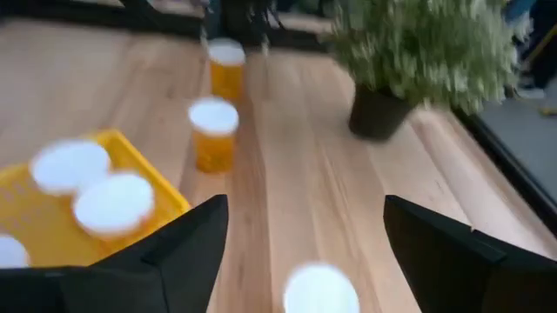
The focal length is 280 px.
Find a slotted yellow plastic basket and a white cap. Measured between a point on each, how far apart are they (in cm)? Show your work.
Slotted yellow plastic basket: at (37, 221), depth ≈ 22.8 cm
White cap: at (211, 112), depth ≈ 26.5 cm
Offset across the image ≈ 16.3 cm
Depth offset = 26.5 − 22.8 = 3.7 cm
Distance = √(offset across the image² + depth offset²) = √(16.3² + 3.7²) = 16.7 cm
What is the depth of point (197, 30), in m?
0.498
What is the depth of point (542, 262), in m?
0.059
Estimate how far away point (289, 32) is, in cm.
55.5
